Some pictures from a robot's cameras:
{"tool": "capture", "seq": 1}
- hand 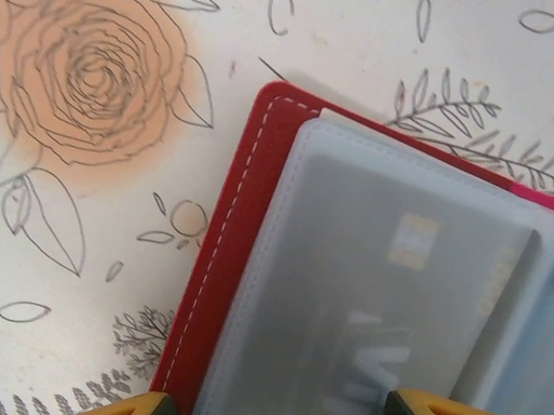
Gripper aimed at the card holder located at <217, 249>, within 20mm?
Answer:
nope
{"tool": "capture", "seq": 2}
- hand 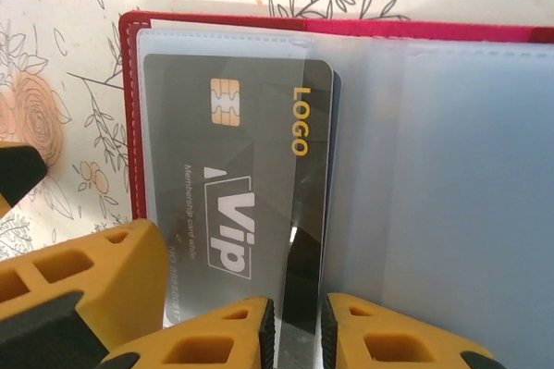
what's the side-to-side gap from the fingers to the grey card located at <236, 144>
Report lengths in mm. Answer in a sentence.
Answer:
The side offset from the fingertips to the grey card located at <236, 144> works out to 16mm left.
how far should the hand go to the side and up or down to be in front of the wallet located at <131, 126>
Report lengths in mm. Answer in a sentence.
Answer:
The lateral and vertical move bringing the gripper in line with the wallet located at <131, 126> is 56mm left and 35mm up.
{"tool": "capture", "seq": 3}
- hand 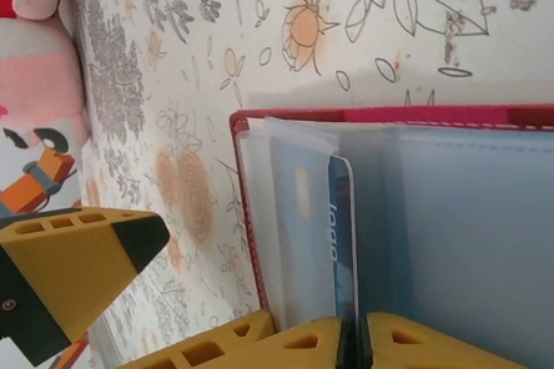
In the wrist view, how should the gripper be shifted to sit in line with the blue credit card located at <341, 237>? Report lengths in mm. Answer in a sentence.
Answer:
Aiming the tool tip at the blue credit card located at <341, 237> without moving forward requires 3mm left and 15mm up.
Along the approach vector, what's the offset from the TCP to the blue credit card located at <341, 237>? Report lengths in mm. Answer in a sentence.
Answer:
The axial distance from the jaws to the blue credit card located at <341, 237> is 13mm.
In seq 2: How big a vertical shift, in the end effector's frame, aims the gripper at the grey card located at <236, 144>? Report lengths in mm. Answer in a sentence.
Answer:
The end-effector-frame vertical offset from the gripper line to the grey card located at <236, 144> comes out to 40mm up.
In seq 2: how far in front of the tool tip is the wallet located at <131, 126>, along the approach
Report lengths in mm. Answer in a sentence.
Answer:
The forward distance from the fingertips along the gripper's pointing direction to the wallet located at <131, 126> is 47mm.
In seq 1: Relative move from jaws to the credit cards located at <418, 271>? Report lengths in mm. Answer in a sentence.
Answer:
Expressed in the hand's own frame, the displacement to the credit cards located at <418, 271> is 30mm right, 28mm up and 14mm forward.
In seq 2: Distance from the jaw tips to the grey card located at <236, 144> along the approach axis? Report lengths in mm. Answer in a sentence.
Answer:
The along-axis distance from the fingertips to the grey card located at <236, 144> works out to 16mm.
